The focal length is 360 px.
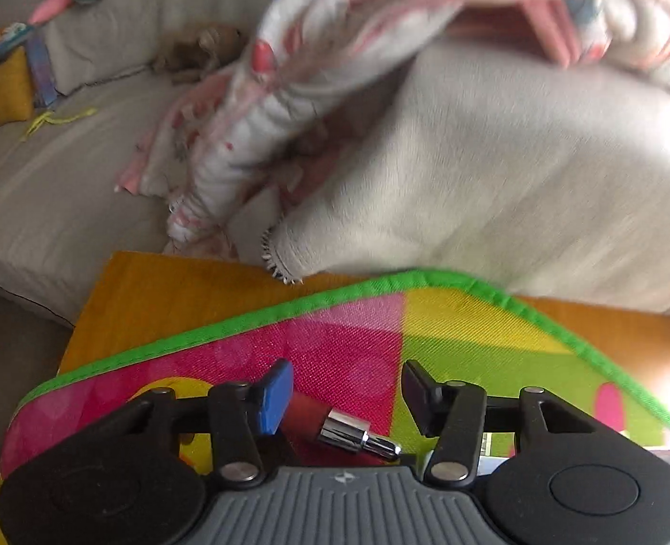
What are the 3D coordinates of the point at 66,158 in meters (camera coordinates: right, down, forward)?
(-0.492, -0.211, 0.491)

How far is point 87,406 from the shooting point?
17.9cm

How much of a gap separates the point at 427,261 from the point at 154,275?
197 mm

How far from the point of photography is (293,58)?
193 millimetres

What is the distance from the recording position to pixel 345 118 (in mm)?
212

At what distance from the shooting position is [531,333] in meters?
0.193

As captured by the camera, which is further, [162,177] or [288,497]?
[162,177]

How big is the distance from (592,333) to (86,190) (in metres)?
0.621

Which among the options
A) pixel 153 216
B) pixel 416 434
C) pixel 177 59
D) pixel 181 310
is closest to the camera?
pixel 416 434

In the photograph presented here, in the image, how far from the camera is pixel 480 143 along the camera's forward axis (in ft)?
0.457

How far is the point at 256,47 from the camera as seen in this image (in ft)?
0.656

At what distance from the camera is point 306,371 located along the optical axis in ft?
0.624

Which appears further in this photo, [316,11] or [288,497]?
[316,11]

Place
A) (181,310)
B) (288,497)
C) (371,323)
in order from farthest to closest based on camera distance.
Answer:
(181,310), (371,323), (288,497)

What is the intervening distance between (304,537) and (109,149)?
0.624m

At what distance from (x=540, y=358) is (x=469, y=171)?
11.9cm

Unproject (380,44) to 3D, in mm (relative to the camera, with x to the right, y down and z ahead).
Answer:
(21, -111, 148)

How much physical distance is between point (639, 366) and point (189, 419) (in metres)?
0.265

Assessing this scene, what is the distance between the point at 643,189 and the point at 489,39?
111mm

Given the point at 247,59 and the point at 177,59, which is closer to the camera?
the point at 247,59

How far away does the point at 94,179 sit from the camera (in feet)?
1.453

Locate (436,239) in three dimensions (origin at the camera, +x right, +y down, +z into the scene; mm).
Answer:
(56, -18, 191)

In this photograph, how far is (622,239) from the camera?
0.151m
